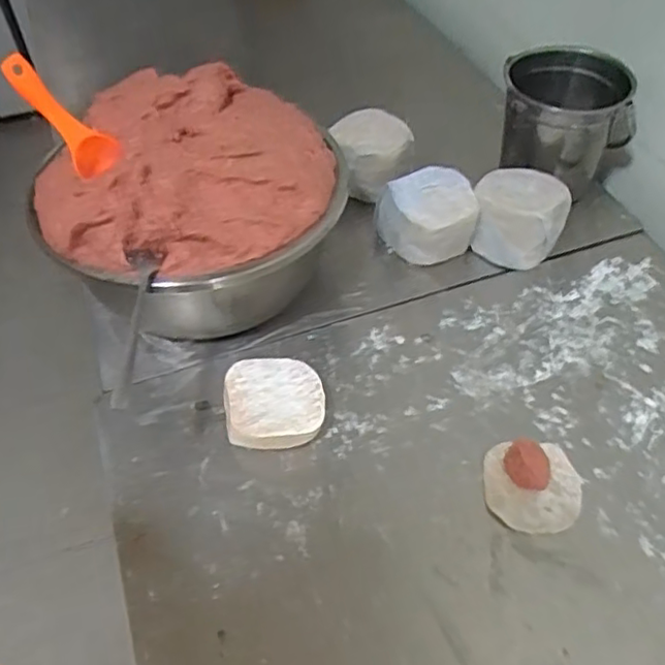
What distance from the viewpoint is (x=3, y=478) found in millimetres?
1578

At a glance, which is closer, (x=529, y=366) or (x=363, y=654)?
(x=363, y=654)

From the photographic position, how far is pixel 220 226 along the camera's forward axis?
0.54 metres

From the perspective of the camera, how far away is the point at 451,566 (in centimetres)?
50.8

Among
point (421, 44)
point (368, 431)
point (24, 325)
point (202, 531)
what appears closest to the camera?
point (202, 531)

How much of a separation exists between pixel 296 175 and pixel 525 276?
0.27 meters

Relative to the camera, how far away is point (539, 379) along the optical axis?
61.8 centimetres

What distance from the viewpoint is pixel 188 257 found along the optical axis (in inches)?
21.27

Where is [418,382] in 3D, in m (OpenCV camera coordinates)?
(0.080, 0.046, 0.619)

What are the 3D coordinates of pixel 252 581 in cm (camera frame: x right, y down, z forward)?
(-6.1, 18.9, 50.5)

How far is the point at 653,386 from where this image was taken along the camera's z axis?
613mm

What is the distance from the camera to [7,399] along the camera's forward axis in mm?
1642

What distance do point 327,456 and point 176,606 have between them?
0.17m

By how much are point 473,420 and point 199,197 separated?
30.3cm

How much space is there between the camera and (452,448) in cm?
57.2

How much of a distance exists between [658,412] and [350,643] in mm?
335

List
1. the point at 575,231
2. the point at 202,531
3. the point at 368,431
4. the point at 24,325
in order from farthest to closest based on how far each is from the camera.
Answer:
the point at 24,325, the point at 575,231, the point at 368,431, the point at 202,531

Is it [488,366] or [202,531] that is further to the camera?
[488,366]

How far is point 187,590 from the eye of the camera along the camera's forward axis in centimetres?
49.9

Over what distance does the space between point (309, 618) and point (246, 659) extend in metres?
0.05

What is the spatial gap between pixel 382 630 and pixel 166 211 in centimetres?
35.4

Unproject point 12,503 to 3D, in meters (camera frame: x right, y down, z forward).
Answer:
(-0.734, 0.393, 1.535)
